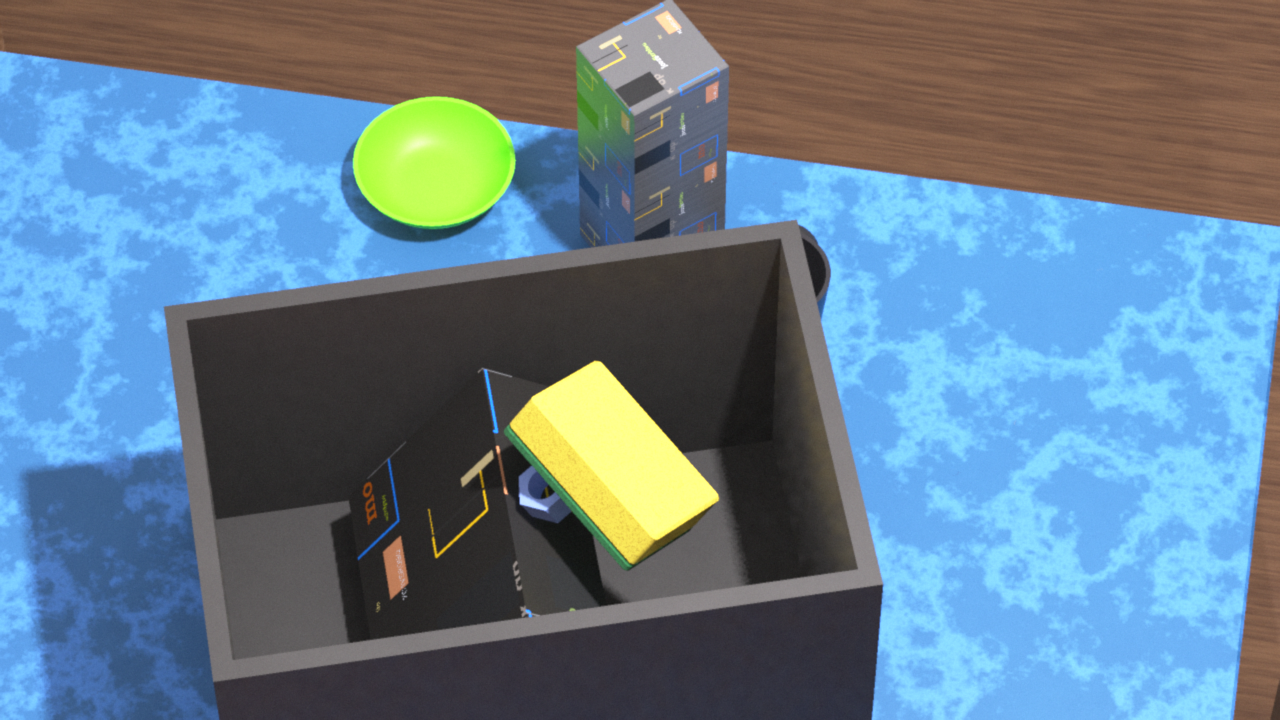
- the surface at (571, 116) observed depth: 12.4 feet.
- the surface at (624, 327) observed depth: 8.8 feet.
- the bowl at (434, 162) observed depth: 9.6 feet.
